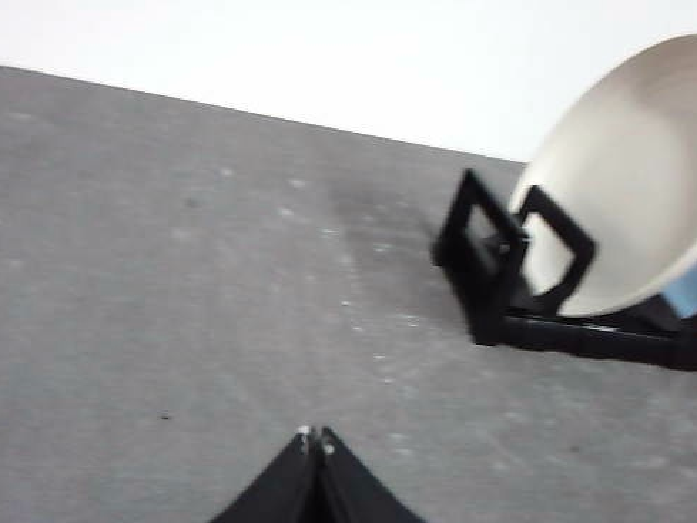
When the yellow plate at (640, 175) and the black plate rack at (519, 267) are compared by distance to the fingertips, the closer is the black plate rack.
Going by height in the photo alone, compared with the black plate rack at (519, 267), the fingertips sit lower.
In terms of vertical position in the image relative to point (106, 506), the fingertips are further up.
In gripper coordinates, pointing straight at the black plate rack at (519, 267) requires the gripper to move down.
